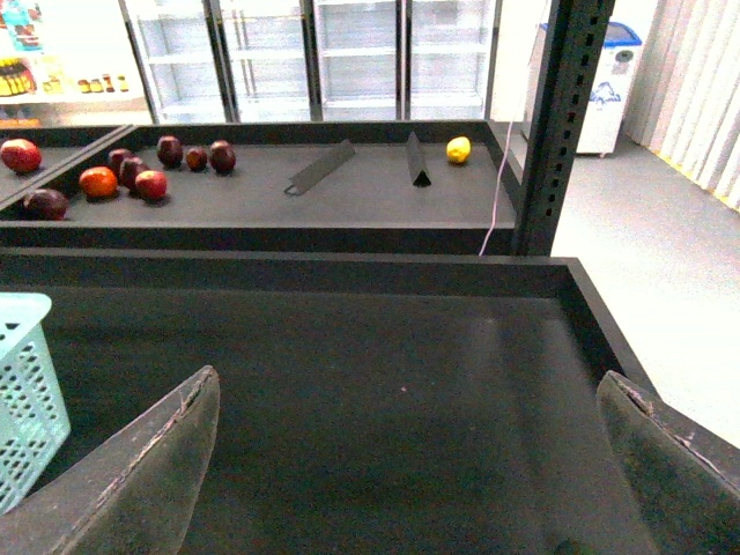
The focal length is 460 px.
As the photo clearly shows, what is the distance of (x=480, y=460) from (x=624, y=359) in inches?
9.10

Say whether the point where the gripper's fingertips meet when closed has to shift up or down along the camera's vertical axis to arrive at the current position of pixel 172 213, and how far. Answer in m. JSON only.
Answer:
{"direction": "up", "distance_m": 0.191}

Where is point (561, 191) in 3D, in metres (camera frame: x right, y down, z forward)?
(0.299, -0.144, 0.718)

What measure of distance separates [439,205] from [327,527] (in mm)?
790

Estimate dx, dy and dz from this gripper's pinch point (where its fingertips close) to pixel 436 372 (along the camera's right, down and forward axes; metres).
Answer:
(0.086, 0.105, 0.554)

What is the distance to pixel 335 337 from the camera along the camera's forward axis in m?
0.722

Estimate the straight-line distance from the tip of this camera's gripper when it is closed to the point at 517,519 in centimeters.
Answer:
46.0

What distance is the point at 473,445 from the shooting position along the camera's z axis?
55.2cm

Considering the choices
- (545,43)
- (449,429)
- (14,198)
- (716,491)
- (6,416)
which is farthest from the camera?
(14,198)

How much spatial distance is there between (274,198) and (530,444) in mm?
857

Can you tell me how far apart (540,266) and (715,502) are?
735mm

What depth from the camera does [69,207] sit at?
1.161 metres

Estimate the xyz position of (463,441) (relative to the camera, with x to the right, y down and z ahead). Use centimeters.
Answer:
(11.3, 19.2, 55.8)

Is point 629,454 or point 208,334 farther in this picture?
point 208,334

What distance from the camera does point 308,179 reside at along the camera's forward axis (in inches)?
48.80

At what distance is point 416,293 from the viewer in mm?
808

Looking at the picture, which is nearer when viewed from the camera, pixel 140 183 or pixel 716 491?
pixel 716 491

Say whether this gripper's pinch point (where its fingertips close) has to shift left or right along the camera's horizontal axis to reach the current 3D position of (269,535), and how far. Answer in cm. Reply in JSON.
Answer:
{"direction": "left", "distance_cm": 11.0}

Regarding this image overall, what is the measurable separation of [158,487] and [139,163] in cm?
133.2

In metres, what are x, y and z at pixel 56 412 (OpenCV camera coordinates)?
(-0.367, 0.151, 0.532)

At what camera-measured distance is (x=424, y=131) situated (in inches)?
58.04

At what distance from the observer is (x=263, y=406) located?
0.608 m

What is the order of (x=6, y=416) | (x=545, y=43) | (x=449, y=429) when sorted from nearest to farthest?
(x=6, y=416) → (x=449, y=429) → (x=545, y=43)

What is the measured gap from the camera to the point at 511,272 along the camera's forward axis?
0.774 m

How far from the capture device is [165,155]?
4.503 ft

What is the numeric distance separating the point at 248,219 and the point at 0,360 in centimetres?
67.8
